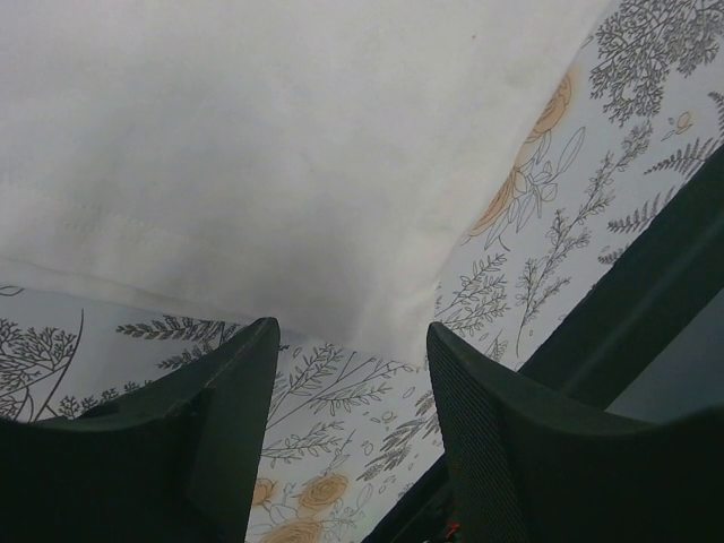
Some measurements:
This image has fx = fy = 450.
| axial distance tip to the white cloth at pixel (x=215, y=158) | 1.2 inches |
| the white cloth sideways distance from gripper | 1.6 inches left |
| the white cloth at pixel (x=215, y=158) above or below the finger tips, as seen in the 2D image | above |
